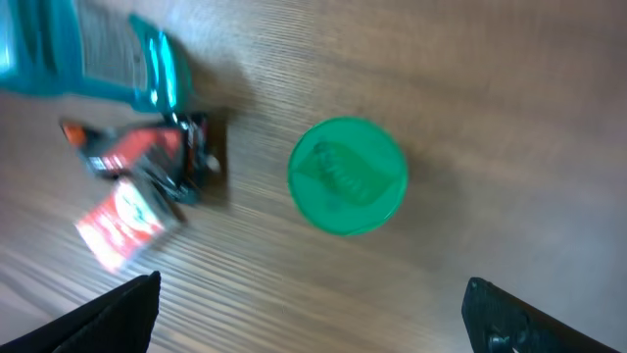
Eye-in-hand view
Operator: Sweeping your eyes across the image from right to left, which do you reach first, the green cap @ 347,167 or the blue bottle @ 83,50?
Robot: the green cap
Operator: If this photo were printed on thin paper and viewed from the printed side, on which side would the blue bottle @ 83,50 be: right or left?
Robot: left
